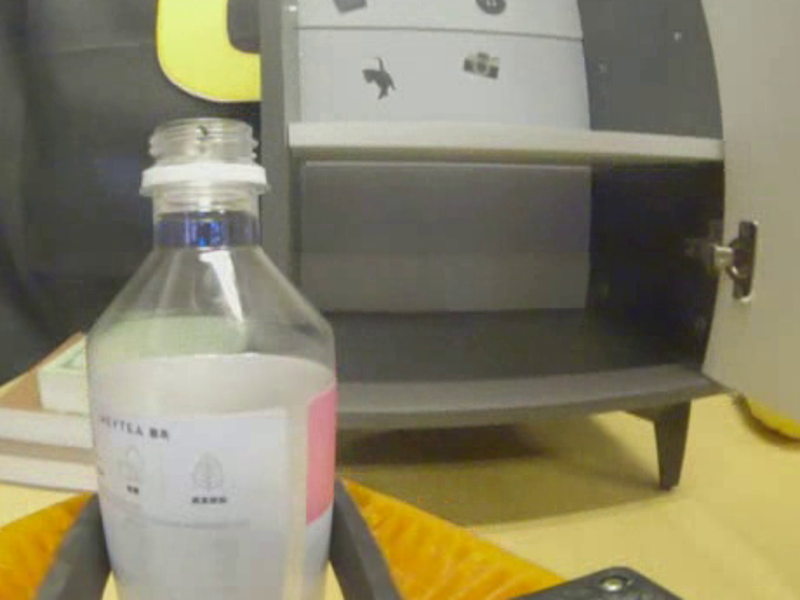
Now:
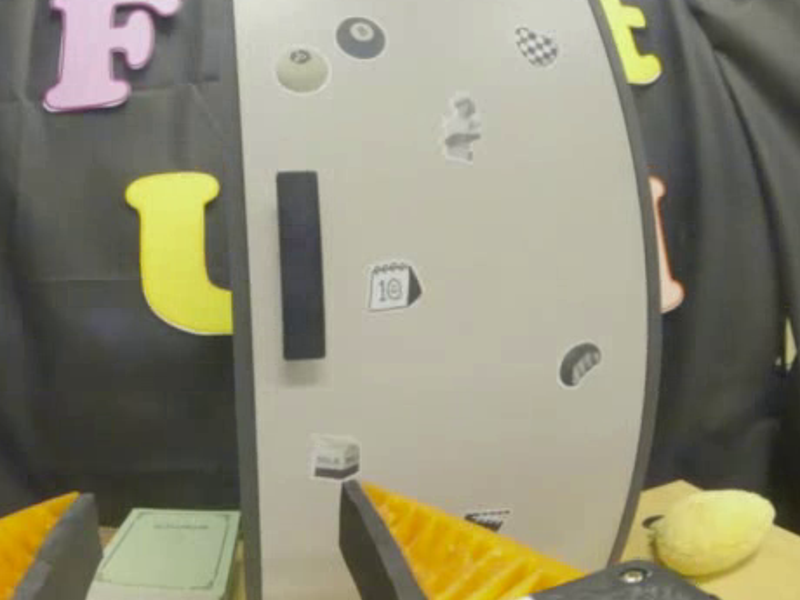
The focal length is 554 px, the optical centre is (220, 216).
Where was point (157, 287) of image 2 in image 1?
[173, 53]
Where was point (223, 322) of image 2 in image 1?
[246, 86]
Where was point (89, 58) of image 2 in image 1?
out of view
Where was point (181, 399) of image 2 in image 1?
hidden
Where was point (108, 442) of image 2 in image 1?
[106, 235]
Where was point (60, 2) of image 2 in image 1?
out of view
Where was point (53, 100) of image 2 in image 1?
out of view
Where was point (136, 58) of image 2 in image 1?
out of view
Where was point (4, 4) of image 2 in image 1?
out of view
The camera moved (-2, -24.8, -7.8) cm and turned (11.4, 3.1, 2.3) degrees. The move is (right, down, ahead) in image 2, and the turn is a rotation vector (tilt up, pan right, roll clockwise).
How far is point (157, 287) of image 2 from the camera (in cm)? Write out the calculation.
Match in image 1: (173, 53)
Lens distortion: too large to triangulate
Depth ~ 95.3 cm
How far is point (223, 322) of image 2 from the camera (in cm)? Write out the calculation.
Match in image 1: (246, 86)
Lens distortion: too large to triangulate
Depth ~ 91.6 cm
